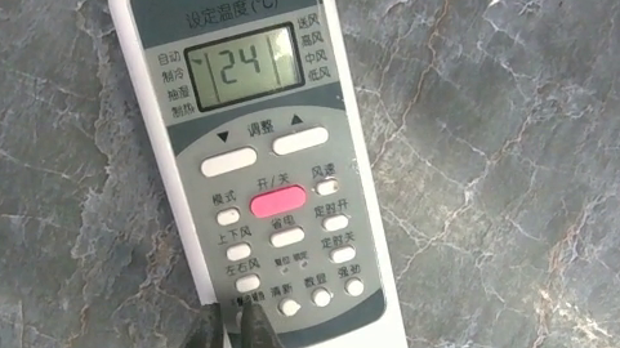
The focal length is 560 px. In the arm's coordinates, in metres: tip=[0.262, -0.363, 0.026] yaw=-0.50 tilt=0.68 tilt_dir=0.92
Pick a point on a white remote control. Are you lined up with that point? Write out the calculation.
White remote control: at (221, 1)
Going straight down, the gripper lands at: (225, 297)
Error right in the image ≈ -0.002 m
Error up in the image ≈ 0.079 m
Image right, in the arm's axes = (cos(yaw), sin(yaw)) = (cos(-0.50), sin(-0.50)) = (0.878, -0.479)
Image up, in the arm's axes = (-sin(yaw), cos(yaw)) = (0.479, 0.878)
Move = error right × image right + error up × image up = -0.002 × (0.878, -0.479) + 0.079 × (0.479, 0.878) = (0.036, 0.070) m
New position = tip + move = (0.262, -0.363) + (0.036, 0.070) = (0.298, -0.293) m
Length of the move = √(0.036² + 0.070²) = 0.079 m
Lined up (within 0.02 m)? 0.079 ≥ 0.02, so no
